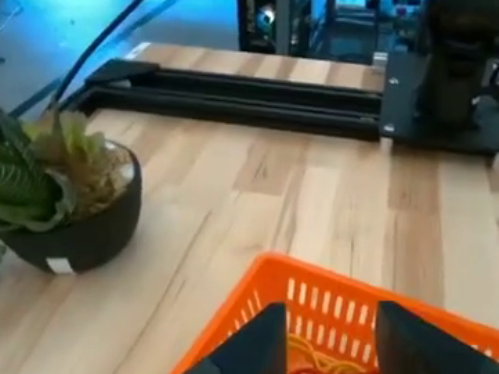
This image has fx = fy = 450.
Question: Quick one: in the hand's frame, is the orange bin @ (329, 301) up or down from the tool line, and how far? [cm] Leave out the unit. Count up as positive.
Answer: -5.8

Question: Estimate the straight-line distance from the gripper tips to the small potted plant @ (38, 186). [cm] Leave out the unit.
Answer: 20.9

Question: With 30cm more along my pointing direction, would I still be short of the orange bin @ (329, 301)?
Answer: nope

